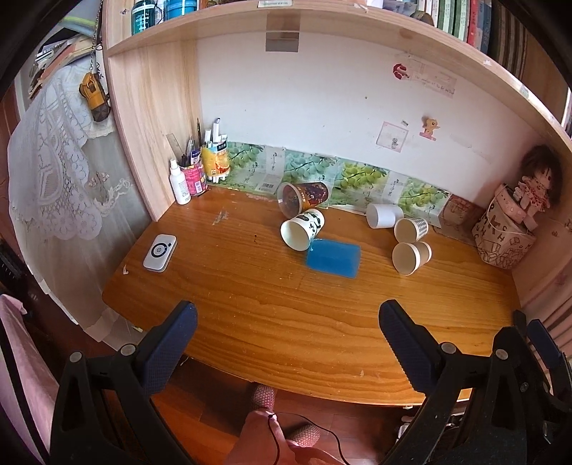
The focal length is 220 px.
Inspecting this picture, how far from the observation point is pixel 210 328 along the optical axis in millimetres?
355

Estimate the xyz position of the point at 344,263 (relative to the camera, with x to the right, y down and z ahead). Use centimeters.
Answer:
(11.2, 4.7, 41.3)

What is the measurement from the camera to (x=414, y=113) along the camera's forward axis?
16.31 inches

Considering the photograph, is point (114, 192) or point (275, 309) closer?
point (275, 309)

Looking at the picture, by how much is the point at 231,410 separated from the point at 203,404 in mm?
140

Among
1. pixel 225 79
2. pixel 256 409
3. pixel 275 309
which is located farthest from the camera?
pixel 256 409

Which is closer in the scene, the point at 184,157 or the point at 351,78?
the point at 351,78

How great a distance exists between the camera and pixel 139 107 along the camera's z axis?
33.7cm

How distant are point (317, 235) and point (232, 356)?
0.327 meters

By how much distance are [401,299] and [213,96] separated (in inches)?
28.36

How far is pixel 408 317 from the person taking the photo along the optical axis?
0.085 m

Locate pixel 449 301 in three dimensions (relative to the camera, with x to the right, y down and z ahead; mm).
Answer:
(387, 148, 403)

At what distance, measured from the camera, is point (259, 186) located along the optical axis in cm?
63.5

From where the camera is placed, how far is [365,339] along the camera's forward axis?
1.166ft

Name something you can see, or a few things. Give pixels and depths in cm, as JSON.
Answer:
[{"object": "checked cup", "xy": [410, 229], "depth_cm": 47.6}, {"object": "blue cup", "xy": [333, 258], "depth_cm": 41.7}, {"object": "plain white cup", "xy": [383, 215], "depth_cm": 50.7}, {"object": "wooden desk", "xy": [272, 322], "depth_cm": 37.4}, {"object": "dark red patterned cup", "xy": [302, 197], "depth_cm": 50.2}, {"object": "brown paper cup", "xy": [411, 257], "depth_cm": 41.5}]

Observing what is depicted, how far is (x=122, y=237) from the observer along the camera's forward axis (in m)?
0.502

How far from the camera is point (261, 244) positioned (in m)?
0.492

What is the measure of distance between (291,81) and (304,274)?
1.541 feet
